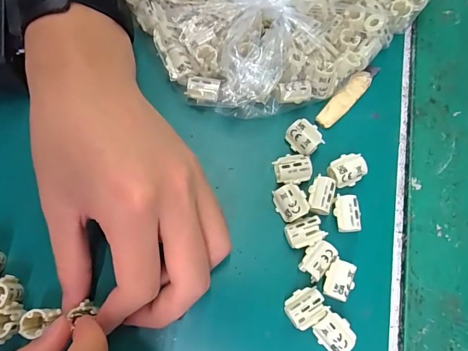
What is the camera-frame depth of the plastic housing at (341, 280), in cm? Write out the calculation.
Edges: (346, 262), (332, 298)
True size parallel to the image plane ≈ 2.3 cm
Size in pixels = sqrt((346 - 332)^2 + (298 - 262)^2) = 39 px
Focal length ≈ 370 px
Distance from the camera = focal length * true size / size in pixels = 370 * 2.3 / 39 = 21.8 cm
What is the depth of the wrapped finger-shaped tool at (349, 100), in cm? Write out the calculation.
Edges: (375, 67), (321, 126)
True size parallel to the image plane ≈ 5.7 cm
Size in pixels = sqrt((375 - 321)^2 + (126 - 67)^2) = 80 px
Distance from the camera = focal length * true size / size in pixels = 370 * 5.7 / 80 = 26.4 cm
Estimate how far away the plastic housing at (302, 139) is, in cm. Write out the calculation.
Edges: (292, 123), (314, 151)
True size parallel to the image plane ≈ 2.3 cm
Size in pixels = sqrt((314 - 292)^2 + (151 - 123)^2) = 36 px
Distance from the camera = focal length * true size / size in pixels = 370 * 2.3 / 36 = 23.6 cm
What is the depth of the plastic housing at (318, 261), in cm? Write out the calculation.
Edges: (336, 250), (311, 282)
True size parallel to the image plane ≈ 2.5 cm
Size in pixels = sqrt((336 - 311)^2 + (282 - 250)^2) = 41 px
Distance from the camera = focal length * true size / size in pixels = 370 * 2.5 / 41 = 22.6 cm
